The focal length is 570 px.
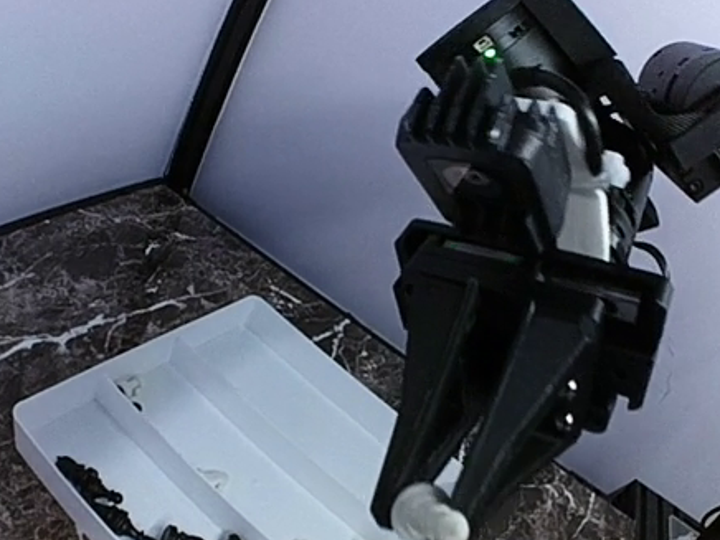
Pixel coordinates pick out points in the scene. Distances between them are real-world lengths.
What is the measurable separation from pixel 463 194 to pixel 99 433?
1.096 ft

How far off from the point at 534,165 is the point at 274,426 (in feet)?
1.155

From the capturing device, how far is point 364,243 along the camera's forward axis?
2.231 ft

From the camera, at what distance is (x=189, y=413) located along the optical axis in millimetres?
421

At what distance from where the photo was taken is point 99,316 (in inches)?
18.21

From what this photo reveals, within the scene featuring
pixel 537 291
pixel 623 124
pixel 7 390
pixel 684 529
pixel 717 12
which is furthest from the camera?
pixel 684 529

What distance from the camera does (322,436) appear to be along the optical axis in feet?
1.513

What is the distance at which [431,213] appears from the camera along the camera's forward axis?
632 millimetres

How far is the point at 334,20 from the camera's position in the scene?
61.6 centimetres

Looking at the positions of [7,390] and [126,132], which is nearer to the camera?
[7,390]

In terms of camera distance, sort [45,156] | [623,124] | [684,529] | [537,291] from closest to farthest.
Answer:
[537,291]
[623,124]
[45,156]
[684,529]

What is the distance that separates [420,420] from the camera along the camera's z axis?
16.7 cm

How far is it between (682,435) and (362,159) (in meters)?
0.506

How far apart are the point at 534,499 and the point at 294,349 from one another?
282 mm

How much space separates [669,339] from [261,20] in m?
0.611

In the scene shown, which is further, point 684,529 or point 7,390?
point 684,529

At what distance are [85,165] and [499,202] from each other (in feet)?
1.874

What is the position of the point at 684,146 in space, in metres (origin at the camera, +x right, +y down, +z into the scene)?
(0.129, -0.052, 0.199)

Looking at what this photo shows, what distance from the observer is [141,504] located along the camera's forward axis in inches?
13.34

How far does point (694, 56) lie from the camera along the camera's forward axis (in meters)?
0.211

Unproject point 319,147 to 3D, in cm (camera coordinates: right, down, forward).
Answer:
(-4.9, -14.6, 66.9)

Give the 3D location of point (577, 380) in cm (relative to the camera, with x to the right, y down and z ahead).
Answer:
(7.1, 3.5, 17.3)

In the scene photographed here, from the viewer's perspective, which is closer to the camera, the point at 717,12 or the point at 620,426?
the point at 717,12
